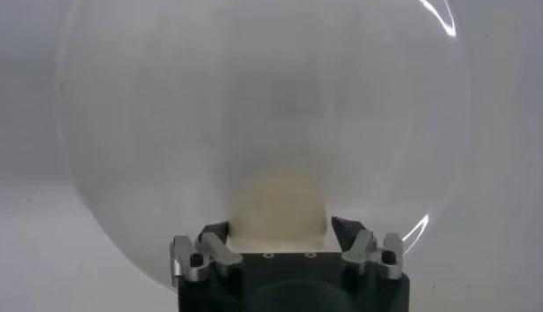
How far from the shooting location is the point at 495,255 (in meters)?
0.314

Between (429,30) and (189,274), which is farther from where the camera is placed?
(429,30)

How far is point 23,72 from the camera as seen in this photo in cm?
19.6

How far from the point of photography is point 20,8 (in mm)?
193

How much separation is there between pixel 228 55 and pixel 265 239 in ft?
0.470

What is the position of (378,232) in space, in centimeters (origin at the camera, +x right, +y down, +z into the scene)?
(9.9, 7.1, 26.7)

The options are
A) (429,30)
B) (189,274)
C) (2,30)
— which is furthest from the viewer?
(429,30)

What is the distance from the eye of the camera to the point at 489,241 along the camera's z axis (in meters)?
0.310

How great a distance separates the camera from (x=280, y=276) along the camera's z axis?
5.81 inches

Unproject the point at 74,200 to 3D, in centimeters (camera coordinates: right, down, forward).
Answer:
(-14.5, 3.2, 21.1)

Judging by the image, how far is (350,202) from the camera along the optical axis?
0.258 m

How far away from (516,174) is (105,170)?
39.2 centimetres

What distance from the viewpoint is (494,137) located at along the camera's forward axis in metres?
0.292

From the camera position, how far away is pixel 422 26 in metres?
0.241

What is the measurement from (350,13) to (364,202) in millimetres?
160

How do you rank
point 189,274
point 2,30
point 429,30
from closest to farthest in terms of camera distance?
1. point 189,274
2. point 2,30
3. point 429,30

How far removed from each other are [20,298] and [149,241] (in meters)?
0.097

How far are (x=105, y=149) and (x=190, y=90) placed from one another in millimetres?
75

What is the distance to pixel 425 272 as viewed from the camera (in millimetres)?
293

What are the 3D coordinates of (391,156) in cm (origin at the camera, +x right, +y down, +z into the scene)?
(10.7, 0.0, 26.1)

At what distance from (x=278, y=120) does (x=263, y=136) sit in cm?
1.7

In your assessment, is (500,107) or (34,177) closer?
(34,177)

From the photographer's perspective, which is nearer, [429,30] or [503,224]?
[429,30]
